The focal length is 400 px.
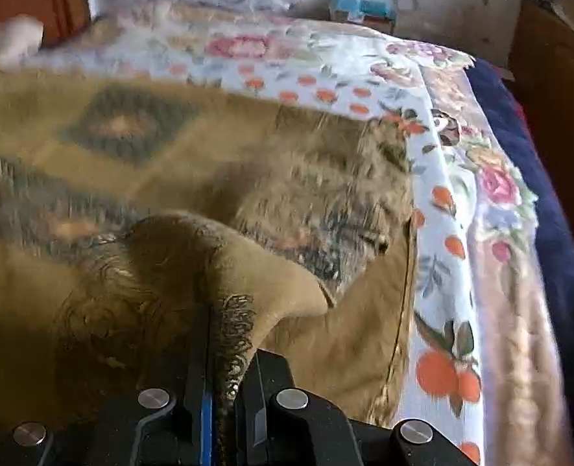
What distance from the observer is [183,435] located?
7.1 centimetres

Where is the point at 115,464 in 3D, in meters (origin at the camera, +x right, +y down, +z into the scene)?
(-0.027, 0.040, 0.056)

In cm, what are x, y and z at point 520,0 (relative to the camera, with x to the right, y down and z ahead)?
(132.1, -120.3, 164.5)

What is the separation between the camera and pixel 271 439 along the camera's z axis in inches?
2.89

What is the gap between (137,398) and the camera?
0.074 meters

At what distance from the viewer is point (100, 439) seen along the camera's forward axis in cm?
6.1

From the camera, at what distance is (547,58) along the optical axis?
4.504 feet

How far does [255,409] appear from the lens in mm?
78

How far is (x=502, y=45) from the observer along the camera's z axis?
1.849m

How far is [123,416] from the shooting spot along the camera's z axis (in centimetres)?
6.8

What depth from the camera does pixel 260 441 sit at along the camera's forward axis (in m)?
0.072
